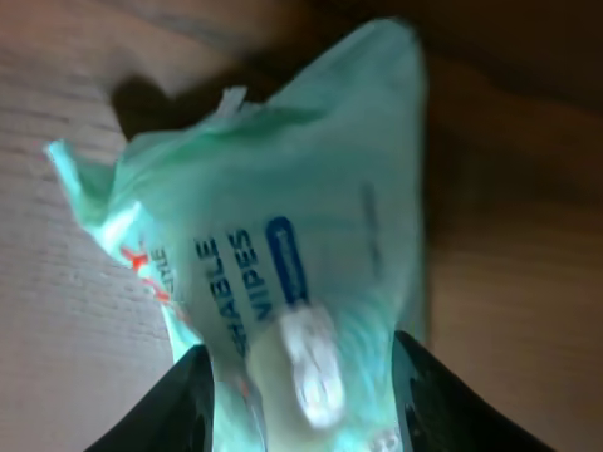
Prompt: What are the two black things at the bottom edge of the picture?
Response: The gripper's fingers

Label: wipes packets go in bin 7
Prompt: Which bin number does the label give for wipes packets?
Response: The label says wipes packets go in bin 7.

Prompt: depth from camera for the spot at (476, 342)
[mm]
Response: That's 129 mm.

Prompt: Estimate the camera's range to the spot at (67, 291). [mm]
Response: I'd estimate 118 mm.

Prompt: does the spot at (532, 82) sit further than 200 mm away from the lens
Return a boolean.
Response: false

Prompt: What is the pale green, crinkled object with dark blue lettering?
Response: It is a soft plastic packet of wipes.

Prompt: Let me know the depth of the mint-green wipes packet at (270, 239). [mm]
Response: The depth is 89 mm.

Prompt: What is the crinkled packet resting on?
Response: A brown wooden surface

